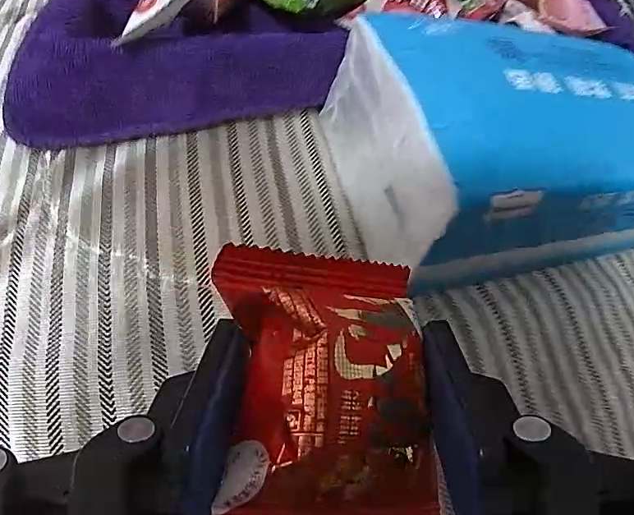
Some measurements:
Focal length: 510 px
The point at <268, 360> and the purple towel seen at <177, 79> sit about 110 mm from each other.
From the look of it, the red snack packet seen at <329, 407> is 95 mm from the camera.
Between the purple towel seen at <177, 79> and the blue tissue pack seen at <539, 153>, the one lying at greater depth is the purple towel.
The z-distance from the camera to the point at <566, 404> is 154 mm.
The vector from the blue tissue pack seen at <539, 153> to the point at <447, 440> has a length of 85 mm.
The photo places the point at <268, 360> at a depth of 104 mm.
The camera's distance to the point at <486, 255> comes out to 150 mm.
From the lens, the point at <447, 440> is about 91 mm away.
